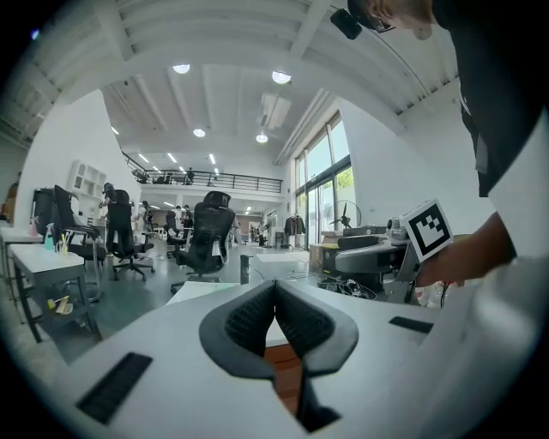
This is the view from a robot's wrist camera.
Q1. how far away is pixel 380,143 from pixel 221,202
I need it in m. Roughly is fine. Number only.
A1. 3.0

Q2. How far is pixel 293,186 to pixel 297,118? I need it in m. Roughly is fine. Number only.
A2. 3.2

Q3. distance pixel 208,189 and pixel 292,247
I need it in m. Roughly is fine. Number only.
A3. 5.0

Q4. What depth does the camera see pixel 208,189 at? I need it in m. Roughly is fine. Number only.
A4. 5.8

